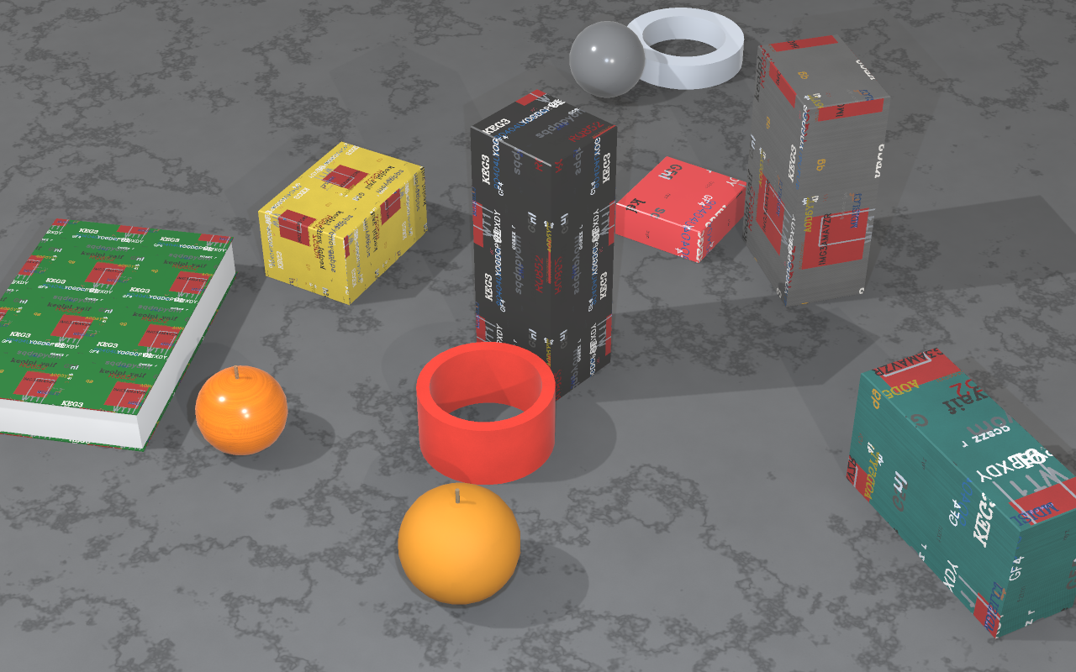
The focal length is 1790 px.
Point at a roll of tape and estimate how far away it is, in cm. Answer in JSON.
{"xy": [484, 441], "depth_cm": 117.0}
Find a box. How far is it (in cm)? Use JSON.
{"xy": [814, 168], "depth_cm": 127.2}
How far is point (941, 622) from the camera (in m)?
1.097
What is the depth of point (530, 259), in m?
1.193
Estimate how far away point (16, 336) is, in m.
1.266
